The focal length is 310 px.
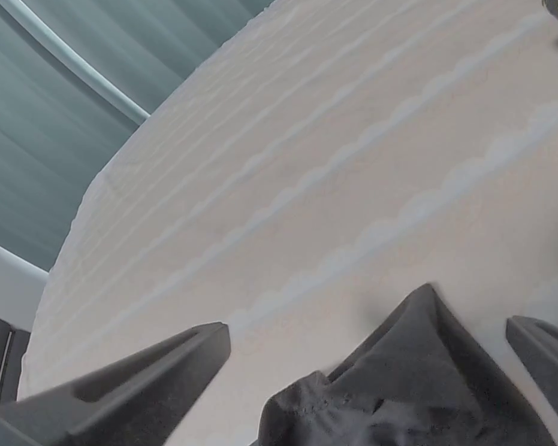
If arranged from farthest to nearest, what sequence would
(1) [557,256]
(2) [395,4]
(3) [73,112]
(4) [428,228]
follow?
1. (3) [73,112]
2. (2) [395,4]
3. (4) [428,228]
4. (1) [557,256]

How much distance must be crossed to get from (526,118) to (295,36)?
412 millimetres

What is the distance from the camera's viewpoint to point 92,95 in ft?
4.126

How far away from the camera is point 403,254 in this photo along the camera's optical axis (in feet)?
0.488

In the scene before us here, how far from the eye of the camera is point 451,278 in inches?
4.92

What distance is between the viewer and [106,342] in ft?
1.209

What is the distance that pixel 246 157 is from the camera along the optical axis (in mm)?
325

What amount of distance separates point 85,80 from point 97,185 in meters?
0.512

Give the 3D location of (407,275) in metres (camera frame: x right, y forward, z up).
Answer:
(0.061, 0.142, -0.027)

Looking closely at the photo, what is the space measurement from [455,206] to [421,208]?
0.019 metres

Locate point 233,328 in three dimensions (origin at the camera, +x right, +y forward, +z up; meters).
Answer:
(-0.033, 0.216, -0.072)

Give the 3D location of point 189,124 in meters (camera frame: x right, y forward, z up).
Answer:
(-0.174, 0.572, 0.179)

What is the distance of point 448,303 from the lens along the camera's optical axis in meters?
0.121

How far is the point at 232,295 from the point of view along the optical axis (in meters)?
0.234

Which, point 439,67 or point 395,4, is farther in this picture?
point 395,4

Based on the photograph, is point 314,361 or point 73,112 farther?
point 73,112

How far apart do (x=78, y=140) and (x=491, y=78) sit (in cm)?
172.0

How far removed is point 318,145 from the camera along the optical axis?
0.804 feet

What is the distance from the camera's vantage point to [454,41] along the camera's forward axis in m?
0.187

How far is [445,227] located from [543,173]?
55 millimetres

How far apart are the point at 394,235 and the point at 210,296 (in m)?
0.159

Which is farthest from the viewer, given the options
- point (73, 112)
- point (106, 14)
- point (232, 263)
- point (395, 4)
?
point (73, 112)

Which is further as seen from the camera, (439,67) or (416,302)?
(439,67)
